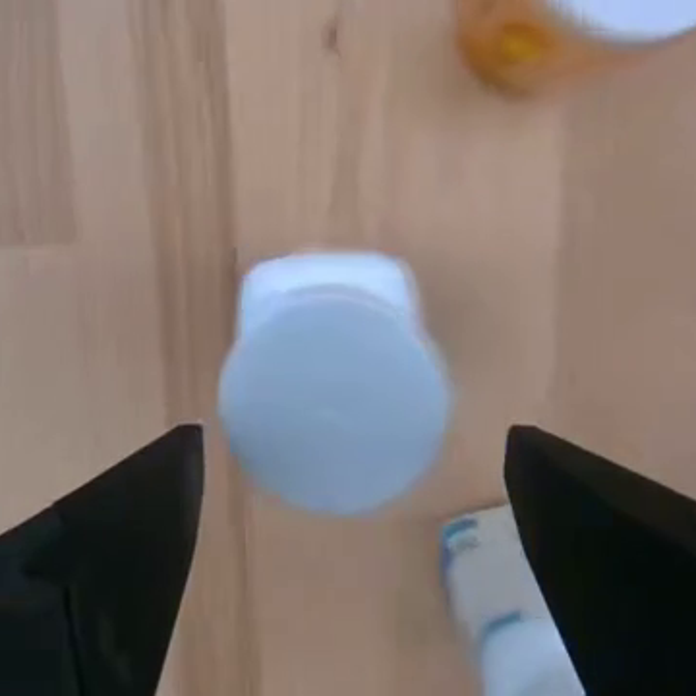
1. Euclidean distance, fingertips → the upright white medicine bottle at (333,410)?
The upright white medicine bottle at (333,410) is 0.4 in away.
